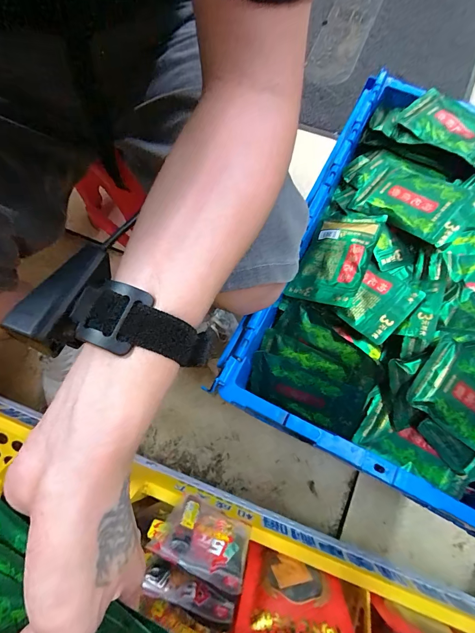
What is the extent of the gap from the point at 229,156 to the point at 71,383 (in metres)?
0.15

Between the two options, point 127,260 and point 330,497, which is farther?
point 330,497

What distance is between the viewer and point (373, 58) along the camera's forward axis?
106.5 centimetres

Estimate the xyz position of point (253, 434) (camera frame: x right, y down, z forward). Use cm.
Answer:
(3.7, 26.9, 70.6)

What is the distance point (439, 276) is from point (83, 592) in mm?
481

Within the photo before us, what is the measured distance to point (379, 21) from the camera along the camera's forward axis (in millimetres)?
1048

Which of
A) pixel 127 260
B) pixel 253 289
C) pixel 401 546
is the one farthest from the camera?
pixel 401 546

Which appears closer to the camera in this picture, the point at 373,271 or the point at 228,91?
the point at 228,91

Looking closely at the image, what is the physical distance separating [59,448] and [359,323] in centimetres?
36.8

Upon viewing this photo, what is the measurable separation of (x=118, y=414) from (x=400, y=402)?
0.37 m

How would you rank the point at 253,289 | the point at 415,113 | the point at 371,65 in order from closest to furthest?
the point at 253,289
the point at 415,113
the point at 371,65

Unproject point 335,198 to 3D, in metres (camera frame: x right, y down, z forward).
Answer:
(0.161, -0.195, 0.512)

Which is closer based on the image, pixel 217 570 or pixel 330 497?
pixel 217 570

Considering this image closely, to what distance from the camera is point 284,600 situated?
1.151 ft

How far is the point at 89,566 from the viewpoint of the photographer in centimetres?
13.4

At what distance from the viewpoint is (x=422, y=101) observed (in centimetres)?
49.3

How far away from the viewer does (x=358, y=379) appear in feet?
1.30

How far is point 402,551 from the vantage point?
0.64 m

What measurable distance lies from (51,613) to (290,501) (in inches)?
24.97

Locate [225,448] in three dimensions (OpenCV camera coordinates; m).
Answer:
(-0.028, 0.295, 0.696)

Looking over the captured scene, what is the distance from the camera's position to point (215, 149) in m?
0.18

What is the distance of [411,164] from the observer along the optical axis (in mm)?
501

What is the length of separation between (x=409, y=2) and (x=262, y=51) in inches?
55.35
